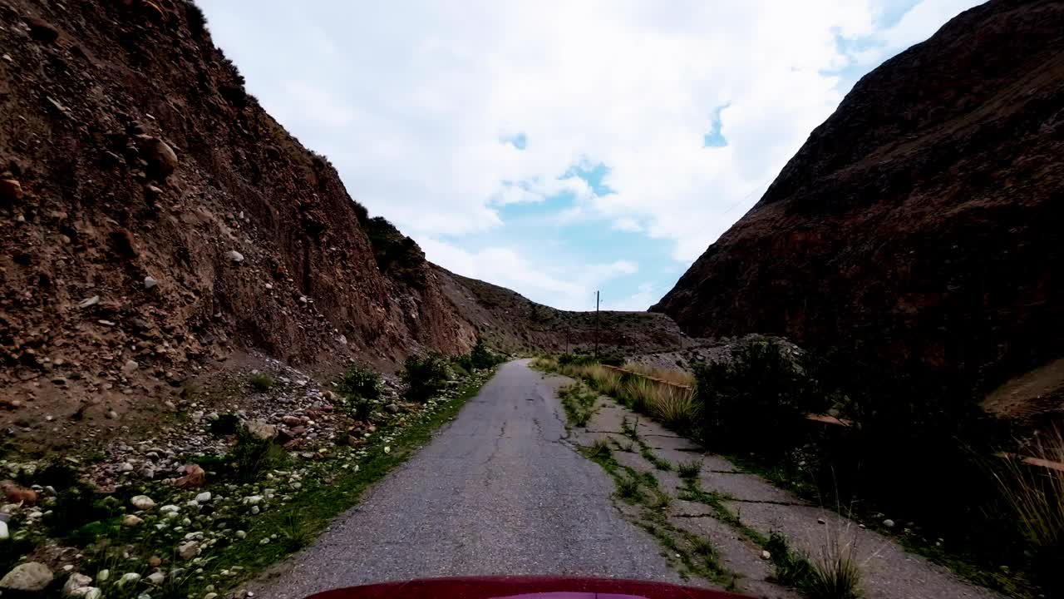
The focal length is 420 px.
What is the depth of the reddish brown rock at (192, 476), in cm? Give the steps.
Edge pixels: (175, 481), (205, 481)
Physical size ≈ 31.8 cm
Apparent size = 205 - 175 = 30 px
Depth = focal length * physical size / apparent size = 420 * 31.8 / 30 = 445.2 cm
